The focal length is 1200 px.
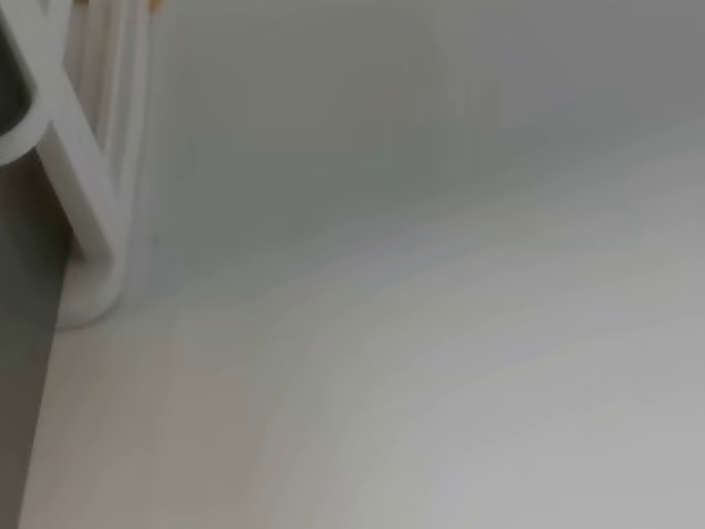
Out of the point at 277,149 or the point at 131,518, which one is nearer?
the point at 131,518

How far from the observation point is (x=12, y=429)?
1.337 feet

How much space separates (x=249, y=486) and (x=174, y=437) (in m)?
0.034

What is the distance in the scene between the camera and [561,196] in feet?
1.557

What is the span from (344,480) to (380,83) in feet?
0.623

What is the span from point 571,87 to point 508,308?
11.8cm

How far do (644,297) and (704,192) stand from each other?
0.057 metres

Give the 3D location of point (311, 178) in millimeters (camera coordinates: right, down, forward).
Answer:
(-17, -35, 495)

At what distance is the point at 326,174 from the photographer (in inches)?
19.51

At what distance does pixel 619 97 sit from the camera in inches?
19.82

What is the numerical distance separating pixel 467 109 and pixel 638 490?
0.603 feet

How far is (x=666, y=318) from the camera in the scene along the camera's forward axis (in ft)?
1.430

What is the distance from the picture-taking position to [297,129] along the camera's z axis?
20.21 inches

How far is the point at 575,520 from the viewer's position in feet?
1.295

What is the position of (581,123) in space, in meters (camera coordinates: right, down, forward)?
(0.096, -0.059, 0.497)

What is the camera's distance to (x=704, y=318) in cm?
43.4

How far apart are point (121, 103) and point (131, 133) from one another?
0.045 feet

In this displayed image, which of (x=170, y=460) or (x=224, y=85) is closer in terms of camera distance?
(x=170, y=460)

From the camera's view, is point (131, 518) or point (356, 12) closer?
point (131, 518)

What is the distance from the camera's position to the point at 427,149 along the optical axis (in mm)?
498

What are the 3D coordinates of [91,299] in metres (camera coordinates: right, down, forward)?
(-0.097, 0.013, 0.454)
